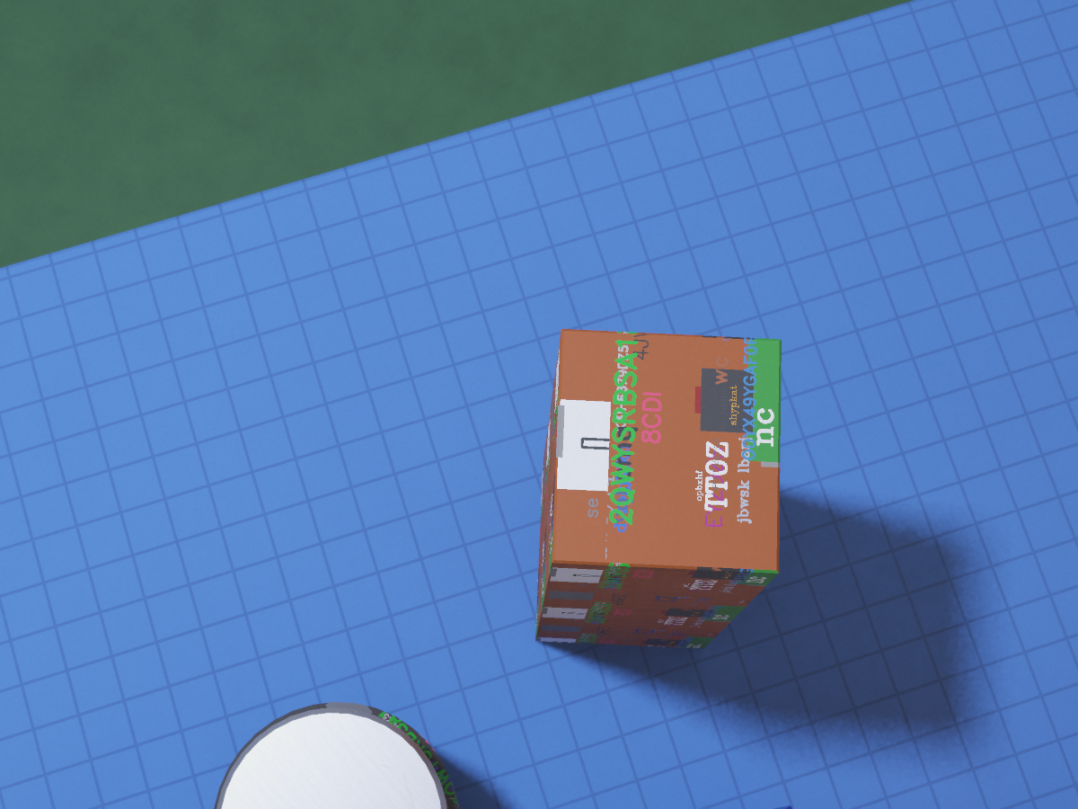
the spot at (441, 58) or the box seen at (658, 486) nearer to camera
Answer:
The box seen at (658, 486).
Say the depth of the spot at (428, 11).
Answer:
1.743 m.
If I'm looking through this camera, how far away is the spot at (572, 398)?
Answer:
0.584 m.
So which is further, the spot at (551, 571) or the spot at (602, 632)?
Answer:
The spot at (602, 632).
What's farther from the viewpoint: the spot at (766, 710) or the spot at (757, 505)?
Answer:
The spot at (766, 710).
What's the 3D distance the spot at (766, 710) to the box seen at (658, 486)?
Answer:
0.221 m.
